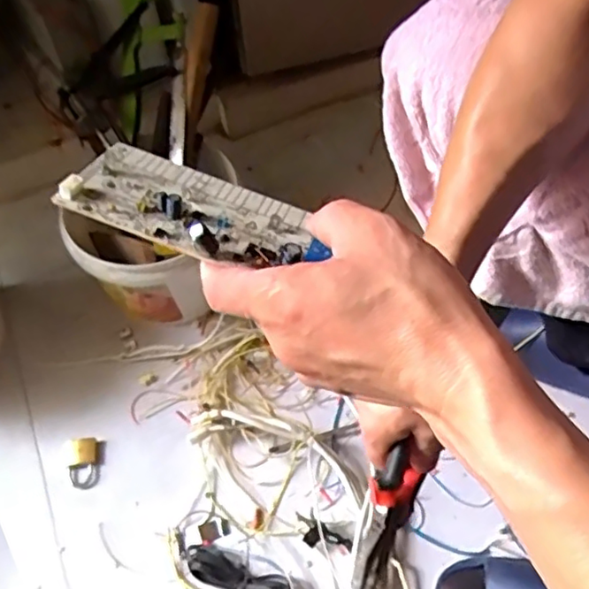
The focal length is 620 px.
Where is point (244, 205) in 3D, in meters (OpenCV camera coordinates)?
(-0.028, -0.050, 0.347)

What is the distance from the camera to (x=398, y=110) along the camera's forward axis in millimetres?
530

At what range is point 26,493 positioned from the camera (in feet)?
2.399

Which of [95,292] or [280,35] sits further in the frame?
[280,35]

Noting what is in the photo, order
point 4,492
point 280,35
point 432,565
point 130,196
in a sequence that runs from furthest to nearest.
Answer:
point 280,35, point 4,492, point 432,565, point 130,196

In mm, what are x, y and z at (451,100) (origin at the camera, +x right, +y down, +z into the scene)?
(120, -148, 470)

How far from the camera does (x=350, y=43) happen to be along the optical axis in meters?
1.033

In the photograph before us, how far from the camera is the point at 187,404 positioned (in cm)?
77.4

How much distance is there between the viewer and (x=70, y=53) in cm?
84.9

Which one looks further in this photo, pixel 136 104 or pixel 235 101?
pixel 235 101

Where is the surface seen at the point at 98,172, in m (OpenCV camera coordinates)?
(-0.106, -0.066, 0.334)

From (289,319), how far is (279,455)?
1.667 ft

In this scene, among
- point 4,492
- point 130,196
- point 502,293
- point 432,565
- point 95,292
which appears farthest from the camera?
point 95,292

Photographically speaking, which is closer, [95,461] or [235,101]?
[95,461]

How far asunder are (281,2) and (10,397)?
68.4cm

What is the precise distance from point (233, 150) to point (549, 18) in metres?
0.689

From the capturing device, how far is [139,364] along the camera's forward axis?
31.91 inches

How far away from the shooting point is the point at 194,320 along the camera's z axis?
847 mm

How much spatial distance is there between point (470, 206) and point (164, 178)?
19.3 centimetres

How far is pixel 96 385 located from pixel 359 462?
1.151 ft

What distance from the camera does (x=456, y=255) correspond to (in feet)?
1.309

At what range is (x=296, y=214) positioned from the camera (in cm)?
35.3

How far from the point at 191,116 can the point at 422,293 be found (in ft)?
2.047
